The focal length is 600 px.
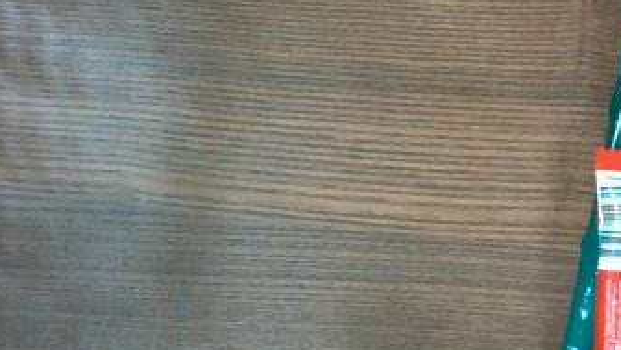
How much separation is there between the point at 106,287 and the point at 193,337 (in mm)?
39

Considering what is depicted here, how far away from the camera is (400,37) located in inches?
8.59

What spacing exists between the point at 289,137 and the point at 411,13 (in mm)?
62

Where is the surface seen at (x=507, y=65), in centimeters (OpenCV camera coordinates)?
(7.0, -3.8, 21.2)

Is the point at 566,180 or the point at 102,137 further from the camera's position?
the point at 102,137

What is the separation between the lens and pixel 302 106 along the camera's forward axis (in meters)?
0.222

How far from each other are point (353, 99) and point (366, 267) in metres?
0.061

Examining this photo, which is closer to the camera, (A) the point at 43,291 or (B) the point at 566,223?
(B) the point at 566,223

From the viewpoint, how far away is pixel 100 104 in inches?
9.22

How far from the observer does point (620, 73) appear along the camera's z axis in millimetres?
199

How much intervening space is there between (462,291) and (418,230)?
0.027m

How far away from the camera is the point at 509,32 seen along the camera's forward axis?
0.697 ft

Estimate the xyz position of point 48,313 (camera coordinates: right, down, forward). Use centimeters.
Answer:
(-10.1, 5.4, 23.4)

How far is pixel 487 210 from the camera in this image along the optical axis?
21.1 cm

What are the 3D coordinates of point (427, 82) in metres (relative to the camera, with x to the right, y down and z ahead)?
(0.042, -0.032, 0.216)

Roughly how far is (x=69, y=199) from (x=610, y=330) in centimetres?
20.0

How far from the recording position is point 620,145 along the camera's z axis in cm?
19.6

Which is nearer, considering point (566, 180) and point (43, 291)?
point (566, 180)

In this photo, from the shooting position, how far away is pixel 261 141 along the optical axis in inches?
8.83

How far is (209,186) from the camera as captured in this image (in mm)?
227

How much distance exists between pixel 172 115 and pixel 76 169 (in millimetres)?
43
